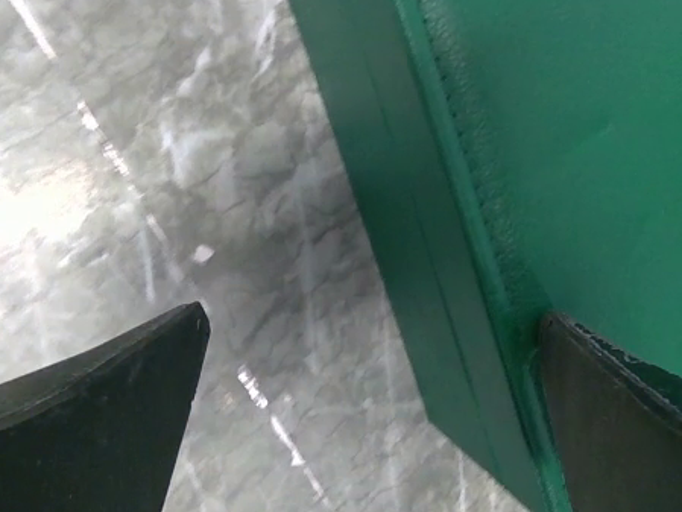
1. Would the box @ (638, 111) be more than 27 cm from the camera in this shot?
no
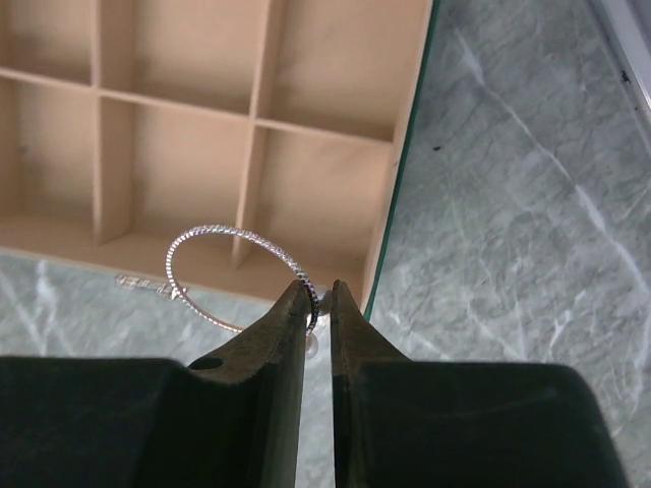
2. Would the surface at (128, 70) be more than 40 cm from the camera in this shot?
no
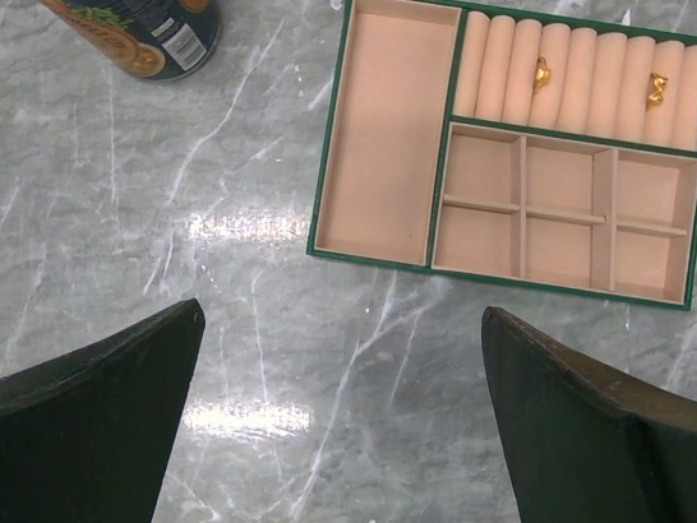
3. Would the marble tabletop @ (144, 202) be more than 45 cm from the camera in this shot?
no
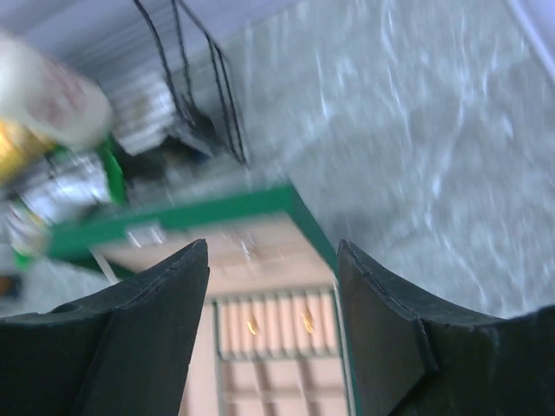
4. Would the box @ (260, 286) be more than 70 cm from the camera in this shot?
no
